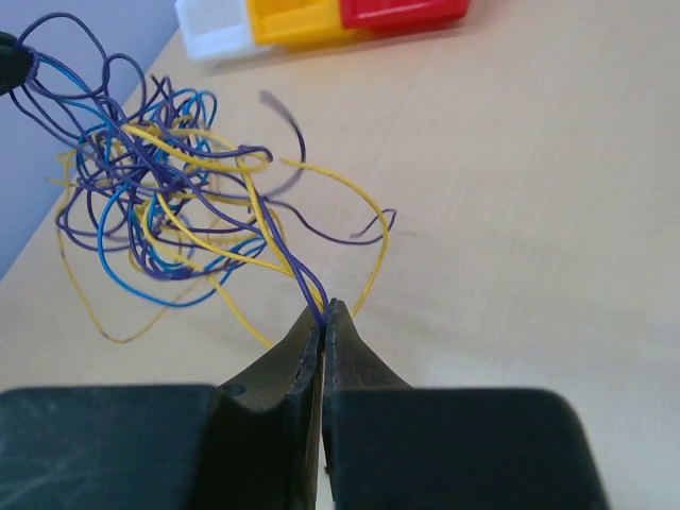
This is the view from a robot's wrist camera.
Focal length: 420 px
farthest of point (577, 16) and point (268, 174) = point (268, 174)
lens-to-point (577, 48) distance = 30.3 cm
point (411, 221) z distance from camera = 30.2 cm
